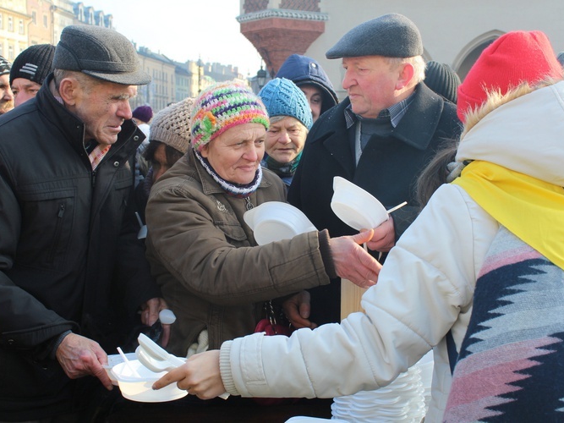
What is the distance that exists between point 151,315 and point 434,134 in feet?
5.07

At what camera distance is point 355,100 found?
9.86 feet

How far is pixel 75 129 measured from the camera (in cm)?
264

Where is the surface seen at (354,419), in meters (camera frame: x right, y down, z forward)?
(0.26, 0.74, 2.24)

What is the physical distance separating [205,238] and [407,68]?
1295 mm

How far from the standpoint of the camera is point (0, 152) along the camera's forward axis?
242 cm

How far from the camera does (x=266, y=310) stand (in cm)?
280

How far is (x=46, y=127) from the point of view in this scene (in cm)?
264

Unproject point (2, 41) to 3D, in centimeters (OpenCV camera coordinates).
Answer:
(-3044, -1844, 6727)

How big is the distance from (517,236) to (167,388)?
1.13m

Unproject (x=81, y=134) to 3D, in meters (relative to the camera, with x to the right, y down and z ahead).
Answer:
(-0.85, -0.33, 2.64)

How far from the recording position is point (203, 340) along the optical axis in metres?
2.55

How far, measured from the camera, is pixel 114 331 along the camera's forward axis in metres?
2.98

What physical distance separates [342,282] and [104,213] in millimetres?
1127

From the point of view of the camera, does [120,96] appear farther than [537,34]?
Yes

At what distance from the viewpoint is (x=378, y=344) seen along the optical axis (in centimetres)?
161

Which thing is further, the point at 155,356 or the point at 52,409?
the point at 52,409

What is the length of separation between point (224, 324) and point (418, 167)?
114cm

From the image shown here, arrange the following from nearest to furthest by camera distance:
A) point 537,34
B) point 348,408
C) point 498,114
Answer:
point 498,114 < point 537,34 < point 348,408

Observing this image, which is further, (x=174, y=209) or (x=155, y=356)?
(x=174, y=209)

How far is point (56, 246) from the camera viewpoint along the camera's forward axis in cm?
260

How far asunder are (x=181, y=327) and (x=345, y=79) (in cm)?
140

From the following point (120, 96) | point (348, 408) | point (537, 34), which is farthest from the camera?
point (120, 96)
